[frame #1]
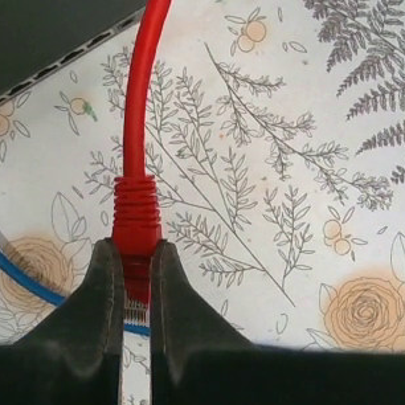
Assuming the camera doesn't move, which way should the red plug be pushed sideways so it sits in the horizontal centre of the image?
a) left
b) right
b
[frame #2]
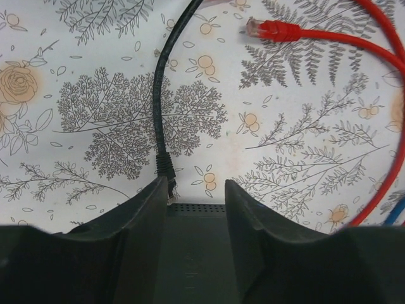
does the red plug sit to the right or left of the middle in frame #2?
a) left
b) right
b
